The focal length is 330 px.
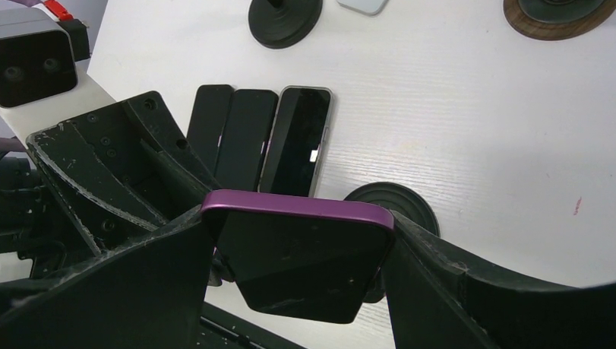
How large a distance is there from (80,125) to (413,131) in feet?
0.997

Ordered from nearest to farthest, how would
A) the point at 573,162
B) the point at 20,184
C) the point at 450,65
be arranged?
the point at 20,184
the point at 573,162
the point at 450,65

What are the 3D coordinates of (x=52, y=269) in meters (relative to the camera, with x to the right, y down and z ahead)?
(-0.216, 0.080, 0.270)

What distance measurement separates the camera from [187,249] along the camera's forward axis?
0.353ft

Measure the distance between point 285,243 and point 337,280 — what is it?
1.27 inches

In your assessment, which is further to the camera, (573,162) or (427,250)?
(573,162)

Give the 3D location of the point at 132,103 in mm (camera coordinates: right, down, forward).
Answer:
(-107, -43, 197)

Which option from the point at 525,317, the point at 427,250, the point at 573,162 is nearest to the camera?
the point at 525,317

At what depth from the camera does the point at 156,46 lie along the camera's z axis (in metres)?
0.567

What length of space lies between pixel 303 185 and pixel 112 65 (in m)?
0.480

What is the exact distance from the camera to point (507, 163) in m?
0.319

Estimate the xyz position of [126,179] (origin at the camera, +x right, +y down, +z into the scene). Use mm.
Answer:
(-109, 3, 194)

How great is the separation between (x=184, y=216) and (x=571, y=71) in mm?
367

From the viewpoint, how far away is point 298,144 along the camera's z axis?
408 mm

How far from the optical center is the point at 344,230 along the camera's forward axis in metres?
0.111

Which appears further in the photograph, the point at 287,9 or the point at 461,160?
the point at 287,9

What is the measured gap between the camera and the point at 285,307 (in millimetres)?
164

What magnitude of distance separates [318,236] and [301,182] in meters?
0.284

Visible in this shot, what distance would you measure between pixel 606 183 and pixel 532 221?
65mm

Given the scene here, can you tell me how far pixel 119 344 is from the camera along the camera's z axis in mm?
68

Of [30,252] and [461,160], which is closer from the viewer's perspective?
[30,252]

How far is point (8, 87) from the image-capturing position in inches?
6.55

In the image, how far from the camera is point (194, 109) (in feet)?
1.616
